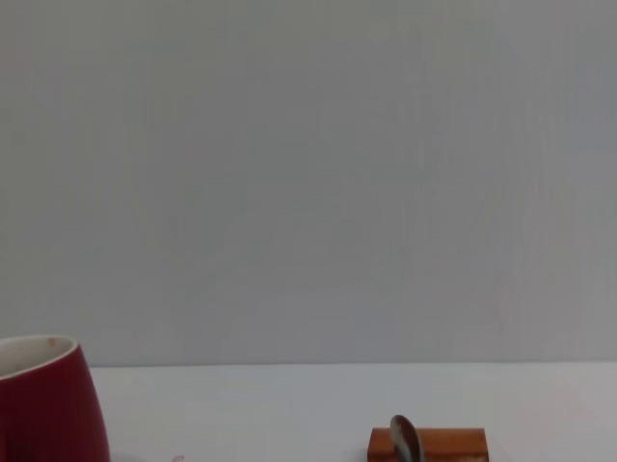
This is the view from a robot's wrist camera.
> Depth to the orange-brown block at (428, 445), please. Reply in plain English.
Maybe 0.296 meters.
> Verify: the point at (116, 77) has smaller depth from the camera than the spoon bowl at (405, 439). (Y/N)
N
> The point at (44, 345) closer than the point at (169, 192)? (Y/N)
Y
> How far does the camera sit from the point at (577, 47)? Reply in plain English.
Close to 0.403 meters.
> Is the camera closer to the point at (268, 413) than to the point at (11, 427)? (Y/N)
N
